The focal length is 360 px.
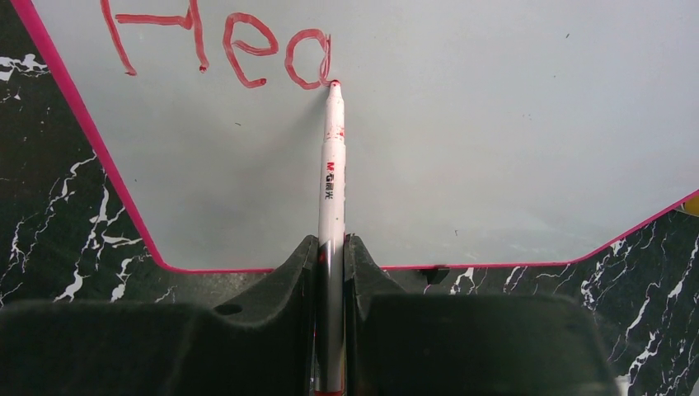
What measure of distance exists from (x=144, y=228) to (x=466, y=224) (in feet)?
0.739

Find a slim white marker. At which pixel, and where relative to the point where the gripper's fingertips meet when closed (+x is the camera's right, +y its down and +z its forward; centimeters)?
(332,190), offset (0.1, -2.2, -0.9)

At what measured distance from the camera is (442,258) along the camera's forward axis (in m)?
0.334

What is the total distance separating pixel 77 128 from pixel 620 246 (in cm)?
59.3

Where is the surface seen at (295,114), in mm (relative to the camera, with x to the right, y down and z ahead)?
(-25, -40, 162)

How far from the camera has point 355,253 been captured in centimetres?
12.1

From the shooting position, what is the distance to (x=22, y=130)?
0.935ft

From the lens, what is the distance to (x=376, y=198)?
0.230m

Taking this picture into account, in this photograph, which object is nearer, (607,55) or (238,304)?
(238,304)

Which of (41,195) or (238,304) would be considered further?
(41,195)

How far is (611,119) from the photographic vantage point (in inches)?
7.71

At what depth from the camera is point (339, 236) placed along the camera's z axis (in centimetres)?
13.6

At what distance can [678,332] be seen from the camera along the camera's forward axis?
472mm

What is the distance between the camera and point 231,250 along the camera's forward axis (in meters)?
0.259

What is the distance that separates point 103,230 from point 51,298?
70mm

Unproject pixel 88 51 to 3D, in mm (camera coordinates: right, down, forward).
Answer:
(-92, -53, 124)

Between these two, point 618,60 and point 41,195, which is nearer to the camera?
point 618,60

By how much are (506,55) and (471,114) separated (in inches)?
1.30
